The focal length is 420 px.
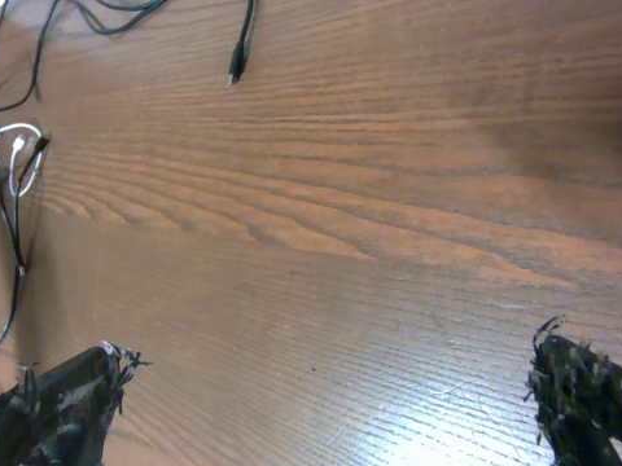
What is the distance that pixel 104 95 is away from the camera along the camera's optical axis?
0.47m

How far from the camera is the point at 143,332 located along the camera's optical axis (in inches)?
14.75

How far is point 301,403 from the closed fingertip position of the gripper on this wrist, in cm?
18.8

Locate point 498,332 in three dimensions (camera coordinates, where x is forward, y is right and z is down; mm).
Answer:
(205, 92, 48)

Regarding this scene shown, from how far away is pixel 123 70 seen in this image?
453 mm

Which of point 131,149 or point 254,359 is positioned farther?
point 131,149

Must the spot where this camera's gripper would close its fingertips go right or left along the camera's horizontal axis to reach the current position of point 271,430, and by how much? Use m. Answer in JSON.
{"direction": "left", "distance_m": 0.026}

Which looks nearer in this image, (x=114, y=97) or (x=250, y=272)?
(x=250, y=272)

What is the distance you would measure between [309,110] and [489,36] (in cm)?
12.1

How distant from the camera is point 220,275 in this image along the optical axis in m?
0.32

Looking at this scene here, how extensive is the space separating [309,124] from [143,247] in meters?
0.20

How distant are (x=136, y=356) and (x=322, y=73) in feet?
0.95

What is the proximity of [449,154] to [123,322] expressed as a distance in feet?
1.07

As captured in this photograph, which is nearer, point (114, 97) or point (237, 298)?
point (237, 298)

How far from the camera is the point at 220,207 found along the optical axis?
33.3 centimetres

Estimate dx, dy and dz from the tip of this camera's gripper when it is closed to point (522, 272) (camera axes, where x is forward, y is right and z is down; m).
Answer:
(0.107, 0.102, -0.015)

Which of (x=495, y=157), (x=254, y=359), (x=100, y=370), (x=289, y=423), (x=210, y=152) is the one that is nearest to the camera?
(x=100, y=370)

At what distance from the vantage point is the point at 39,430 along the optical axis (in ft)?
0.24

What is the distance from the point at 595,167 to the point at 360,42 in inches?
6.28

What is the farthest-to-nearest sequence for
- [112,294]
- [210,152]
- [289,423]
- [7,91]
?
[7,91] > [112,294] > [210,152] > [289,423]

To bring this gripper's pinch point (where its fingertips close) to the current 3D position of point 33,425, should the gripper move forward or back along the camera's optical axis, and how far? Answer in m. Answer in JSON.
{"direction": "back", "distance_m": 0.024}

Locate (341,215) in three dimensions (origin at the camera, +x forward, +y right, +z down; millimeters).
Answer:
(266, 19, -11)

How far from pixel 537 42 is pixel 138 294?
360 mm

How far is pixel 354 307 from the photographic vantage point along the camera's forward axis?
0.25 metres

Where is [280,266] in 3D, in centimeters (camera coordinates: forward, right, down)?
(29.1, -2.1, 2.3)

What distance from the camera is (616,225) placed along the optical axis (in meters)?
0.18

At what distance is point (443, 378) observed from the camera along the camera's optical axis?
218 mm
